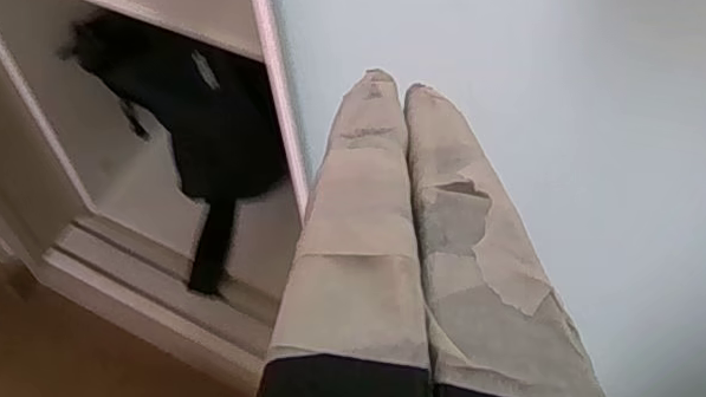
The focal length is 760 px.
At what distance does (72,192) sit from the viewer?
3.414ft

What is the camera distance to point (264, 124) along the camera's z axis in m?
0.964

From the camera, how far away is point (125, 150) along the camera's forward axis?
107.8cm

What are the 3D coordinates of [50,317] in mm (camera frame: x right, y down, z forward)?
(-425, 166, 1061)

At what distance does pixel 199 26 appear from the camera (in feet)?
1.977

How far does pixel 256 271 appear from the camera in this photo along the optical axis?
1.001 metres

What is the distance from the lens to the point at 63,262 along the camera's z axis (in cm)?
103.0

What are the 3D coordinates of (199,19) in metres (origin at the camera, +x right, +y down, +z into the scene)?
(-0.125, -0.145, 0.603)

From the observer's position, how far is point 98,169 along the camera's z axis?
3.416 feet

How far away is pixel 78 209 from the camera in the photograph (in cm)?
106.6

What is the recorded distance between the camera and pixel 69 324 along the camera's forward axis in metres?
1.055

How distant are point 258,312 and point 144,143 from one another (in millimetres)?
327

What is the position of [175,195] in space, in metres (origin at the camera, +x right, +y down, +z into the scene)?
(-0.254, -0.005, 1.078)
